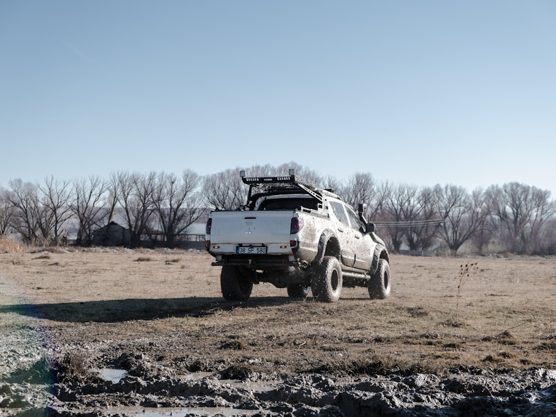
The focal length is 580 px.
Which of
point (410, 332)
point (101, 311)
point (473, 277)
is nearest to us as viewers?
point (410, 332)

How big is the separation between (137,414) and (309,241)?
6.74m

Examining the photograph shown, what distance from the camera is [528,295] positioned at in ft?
46.7

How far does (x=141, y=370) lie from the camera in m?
5.57

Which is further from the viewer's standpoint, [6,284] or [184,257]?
[184,257]

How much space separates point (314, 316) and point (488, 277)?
16980 millimetres

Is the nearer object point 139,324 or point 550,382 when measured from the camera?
point 550,382

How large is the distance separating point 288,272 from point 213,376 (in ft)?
18.8

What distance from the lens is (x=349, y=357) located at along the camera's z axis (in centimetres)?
625

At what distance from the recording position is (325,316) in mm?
9703

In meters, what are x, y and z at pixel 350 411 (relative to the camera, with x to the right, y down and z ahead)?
(0.53, 1.49, 4.28)

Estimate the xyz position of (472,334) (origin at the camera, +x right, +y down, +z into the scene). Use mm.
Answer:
(2688, 1746, 8021)

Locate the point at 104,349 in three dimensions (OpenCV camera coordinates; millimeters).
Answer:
(-2106, 1706, 7134)

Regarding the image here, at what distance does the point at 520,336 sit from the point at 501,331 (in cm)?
55

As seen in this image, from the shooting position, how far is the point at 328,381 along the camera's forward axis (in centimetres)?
513

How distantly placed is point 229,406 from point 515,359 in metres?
3.34

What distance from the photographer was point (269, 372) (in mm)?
5691

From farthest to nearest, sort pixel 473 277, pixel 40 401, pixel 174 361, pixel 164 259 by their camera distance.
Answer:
pixel 164 259
pixel 473 277
pixel 174 361
pixel 40 401

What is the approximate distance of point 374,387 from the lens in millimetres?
4882

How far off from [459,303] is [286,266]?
12.5 feet

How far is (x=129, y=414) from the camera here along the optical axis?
14.4ft

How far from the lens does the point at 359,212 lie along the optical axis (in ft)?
46.2

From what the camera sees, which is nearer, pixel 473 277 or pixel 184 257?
pixel 473 277
